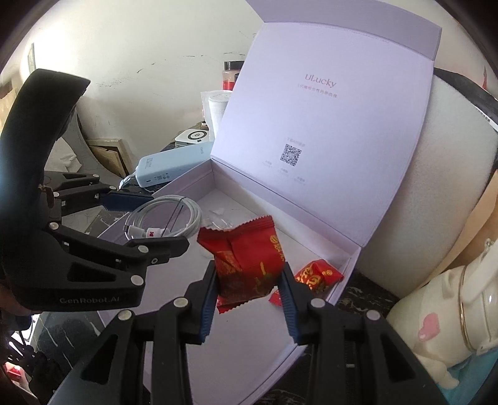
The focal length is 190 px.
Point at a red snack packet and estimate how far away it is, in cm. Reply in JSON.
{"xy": [249, 259], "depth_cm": 9.7}
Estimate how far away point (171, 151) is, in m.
0.328
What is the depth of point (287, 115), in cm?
18.1
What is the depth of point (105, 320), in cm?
15.8
